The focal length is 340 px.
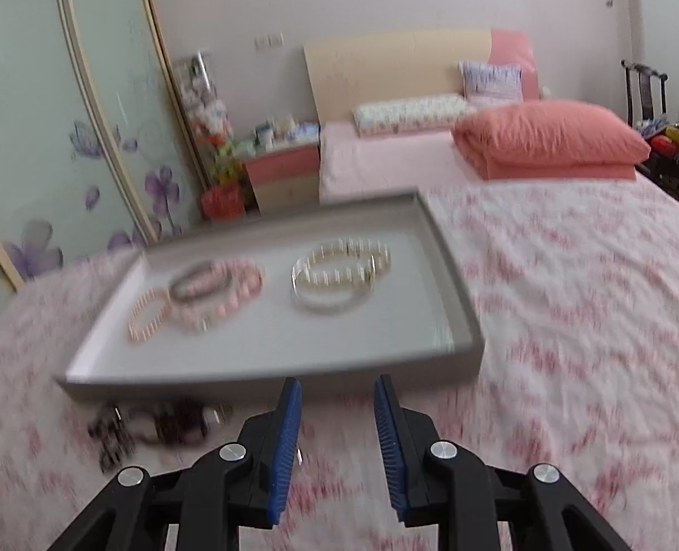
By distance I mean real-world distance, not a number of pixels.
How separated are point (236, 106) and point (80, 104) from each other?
1101mm

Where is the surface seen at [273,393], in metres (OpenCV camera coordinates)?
(-0.038, 0.068, 0.187)

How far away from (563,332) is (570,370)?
33 millimetres

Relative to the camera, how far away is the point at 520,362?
189mm

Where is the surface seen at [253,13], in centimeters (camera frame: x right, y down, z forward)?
(-52.5, -164.4, 162.1)

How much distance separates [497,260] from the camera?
0.272 metres

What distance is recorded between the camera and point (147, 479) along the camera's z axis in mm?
60

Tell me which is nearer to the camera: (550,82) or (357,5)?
(357,5)

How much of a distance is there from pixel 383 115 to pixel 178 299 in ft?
5.500

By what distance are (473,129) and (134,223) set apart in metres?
1.567

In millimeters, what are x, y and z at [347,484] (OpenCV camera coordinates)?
(4, 106, 151)

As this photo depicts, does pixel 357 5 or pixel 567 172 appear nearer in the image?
pixel 567 172

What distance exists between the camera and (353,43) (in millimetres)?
1727

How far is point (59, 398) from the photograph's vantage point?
0.752 ft

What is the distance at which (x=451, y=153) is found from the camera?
1.332 m

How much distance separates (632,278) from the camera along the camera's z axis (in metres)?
0.220

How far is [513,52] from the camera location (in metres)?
1.668

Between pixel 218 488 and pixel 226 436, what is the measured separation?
143mm

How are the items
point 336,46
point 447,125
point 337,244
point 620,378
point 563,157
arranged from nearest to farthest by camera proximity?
point 620,378
point 337,244
point 563,157
point 447,125
point 336,46

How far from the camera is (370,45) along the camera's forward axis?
5.688 feet

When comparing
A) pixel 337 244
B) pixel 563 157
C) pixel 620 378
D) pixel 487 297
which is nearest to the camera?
pixel 620 378

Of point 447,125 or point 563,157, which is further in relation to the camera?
point 447,125

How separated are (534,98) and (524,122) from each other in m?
1.296
